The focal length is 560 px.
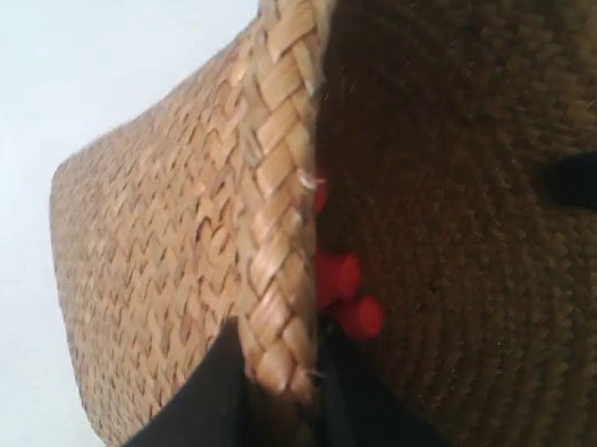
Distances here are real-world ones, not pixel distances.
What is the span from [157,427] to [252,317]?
0.068 feet

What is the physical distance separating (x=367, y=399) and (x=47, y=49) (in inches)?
23.75

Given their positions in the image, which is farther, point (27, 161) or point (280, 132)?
point (27, 161)

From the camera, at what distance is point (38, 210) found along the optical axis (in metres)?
0.458

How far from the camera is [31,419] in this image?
0.364m

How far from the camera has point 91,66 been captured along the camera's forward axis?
58.3 cm

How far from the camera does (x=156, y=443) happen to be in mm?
72

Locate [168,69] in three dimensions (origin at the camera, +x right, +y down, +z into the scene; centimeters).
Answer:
(-14.5, -17.2, 61.5)

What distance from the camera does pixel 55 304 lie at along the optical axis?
414 mm

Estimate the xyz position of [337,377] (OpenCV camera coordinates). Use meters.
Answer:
(0.006, 0.024, 0.090)

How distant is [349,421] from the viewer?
0.255 feet

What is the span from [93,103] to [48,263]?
0.192m

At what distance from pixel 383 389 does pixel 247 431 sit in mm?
23

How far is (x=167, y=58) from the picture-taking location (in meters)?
0.626

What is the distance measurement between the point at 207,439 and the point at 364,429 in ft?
0.068

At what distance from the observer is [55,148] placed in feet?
1.650

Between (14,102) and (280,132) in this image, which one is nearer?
(280,132)

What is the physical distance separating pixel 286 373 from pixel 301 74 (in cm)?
5.0

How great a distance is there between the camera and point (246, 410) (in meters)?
0.092

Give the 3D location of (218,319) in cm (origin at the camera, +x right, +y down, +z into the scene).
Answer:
(-1.7, 2.0, 11.6)
